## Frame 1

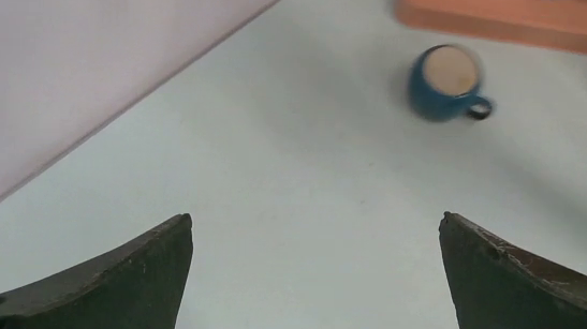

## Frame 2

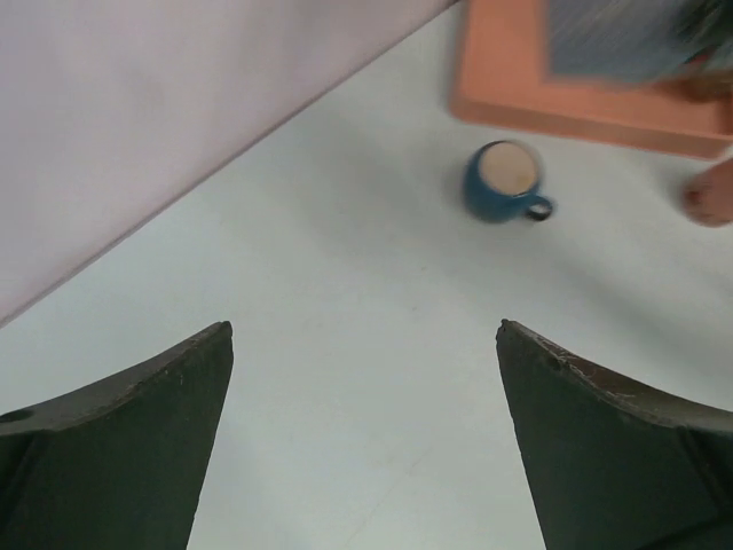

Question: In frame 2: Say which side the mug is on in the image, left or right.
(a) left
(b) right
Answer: b

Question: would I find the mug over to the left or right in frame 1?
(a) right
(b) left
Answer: a

